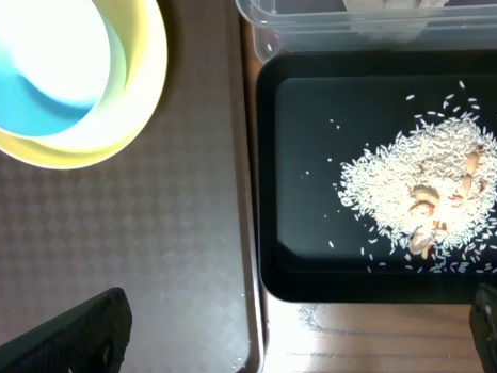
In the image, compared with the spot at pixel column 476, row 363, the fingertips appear higher.
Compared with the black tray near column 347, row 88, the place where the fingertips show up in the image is lower.
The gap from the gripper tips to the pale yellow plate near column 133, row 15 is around 28.5 cm.
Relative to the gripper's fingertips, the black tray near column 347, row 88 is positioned 4.3 cm to the right, 2.9 cm up and 22.2 cm forward.
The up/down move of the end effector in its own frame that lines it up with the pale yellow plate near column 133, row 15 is 8.5 cm up.
